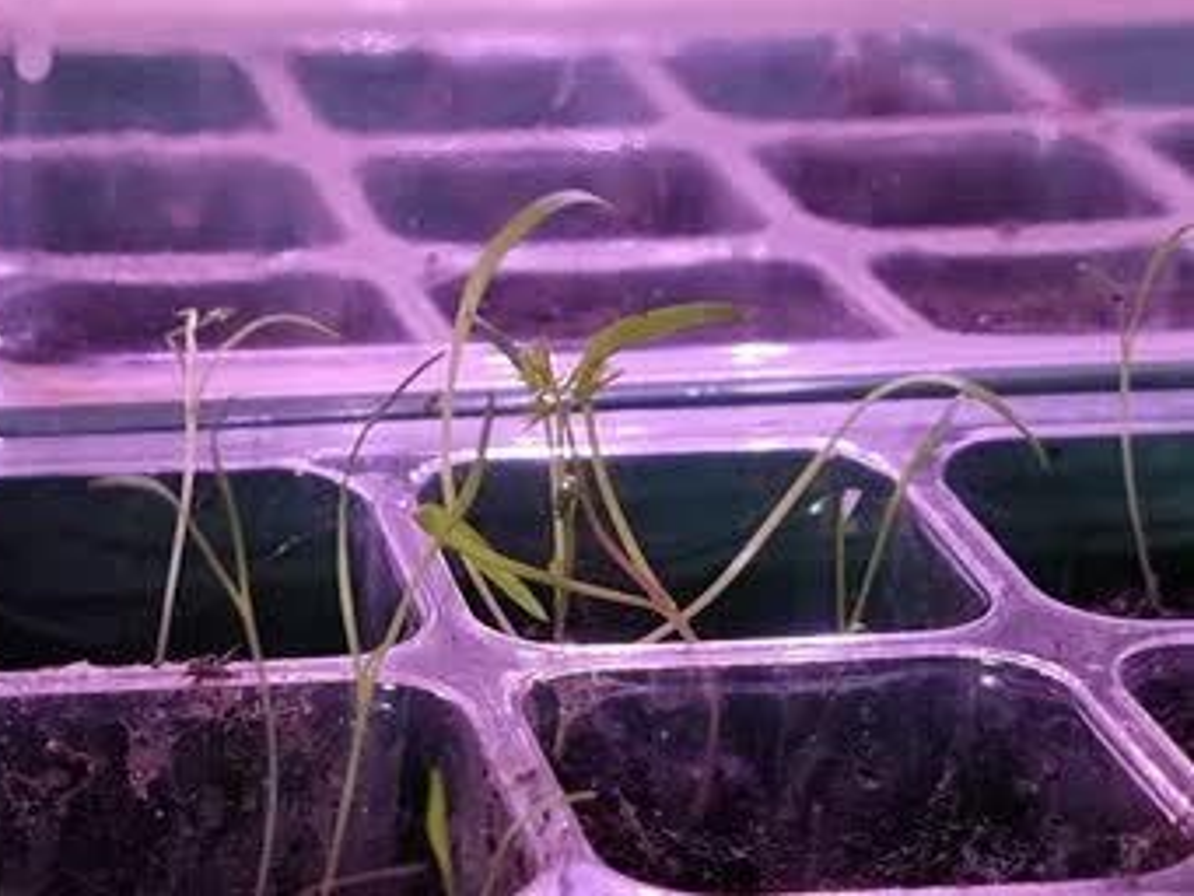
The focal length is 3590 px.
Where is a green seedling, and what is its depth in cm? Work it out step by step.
Pixel: (554, 432)
Edges: (554, 635), (558, 194)
Apparent size = √((558 − 554)² + (635 − 194)²) = 441 px
True size ≈ 3.2 cm
Depth = focal length × true size / apparent size = 3590 × 3.2 / 441 = 26.0 cm
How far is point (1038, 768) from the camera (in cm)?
25.4
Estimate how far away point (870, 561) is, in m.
0.275
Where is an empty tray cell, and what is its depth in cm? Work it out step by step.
Pixel: (709, 540)
Edges: (428, 491), (961, 575)
Apparent size = √((961 − 428)² + (575 − 491)²) = 540 px
True size ≈ 4.2 cm
Depth = focal length × true size / apparent size = 3590 × 4.2 / 540 = 27.9 cm
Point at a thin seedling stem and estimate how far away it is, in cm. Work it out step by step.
Pixel: (824, 463)
Edges: (646, 638), (975, 383)
Apparent size = √((975 − 646)² + (638 − 383)²) = 416 px
True size ≈ 3.0 cm
Depth = focal length × true size / apparent size = 3590 × 3.0 / 416 = 25.9 cm
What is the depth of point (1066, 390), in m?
0.295
